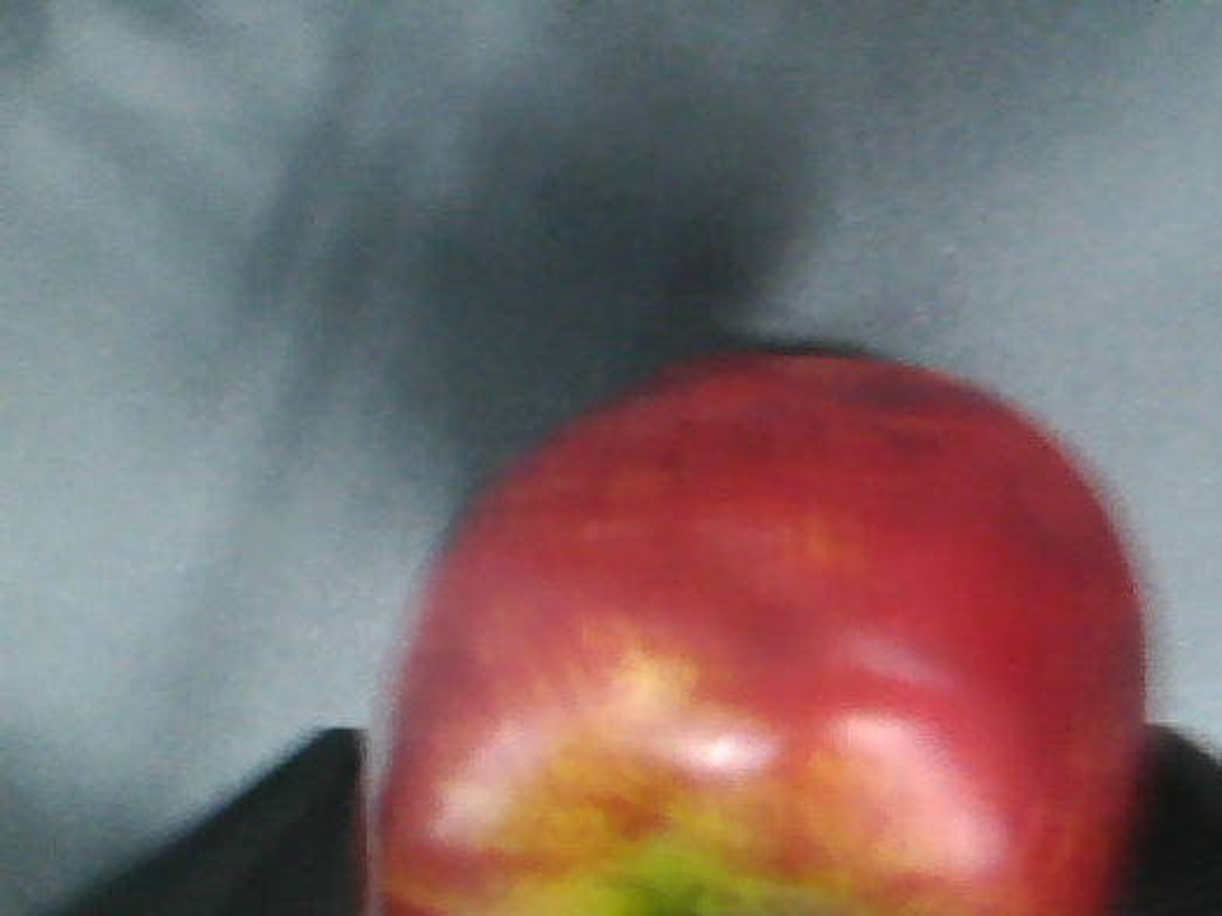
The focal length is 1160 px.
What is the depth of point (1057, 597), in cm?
9.9
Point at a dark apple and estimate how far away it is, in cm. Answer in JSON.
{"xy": [765, 725], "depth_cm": 9.0}
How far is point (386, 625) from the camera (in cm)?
15.8
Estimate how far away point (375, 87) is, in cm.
14.0
